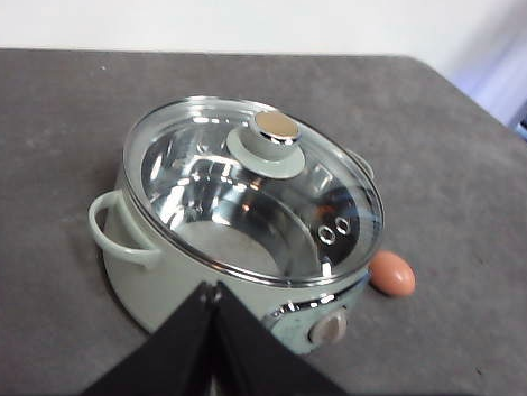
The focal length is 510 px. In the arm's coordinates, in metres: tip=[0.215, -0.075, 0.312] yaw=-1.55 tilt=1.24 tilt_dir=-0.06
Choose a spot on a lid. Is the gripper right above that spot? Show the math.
Lid: at (241, 190)
Spot straight below the gripper: below the image
Offset right in the image: about 0.090 m
Offset up in the image: about 0.340 m
Image right, in the arm's axes = (cos(yaw), sin(yaw)) = (cos(-1.55), sin(-1.55)) = (0.021, -1.000)
Image up, in the arm's axes = (-sin(yaw), cos(yaw)) = (1.000, 0.021)
Move = offset right * image right + offset up * image up = 0.090 * (0.021, -1.000) + 0.340 * (1.000, 0.021) = (0.342, -0.083) m
New position = tip + move = (0.215, -0.075) + (0.342, -0.083) = (0.557, -0.158) m
Distance to move = sqrt(0.342^2 + (-0.083)^2) = 0.352 m
Lined up (within 0.02 m)? 0.352 >= 0.02, so no
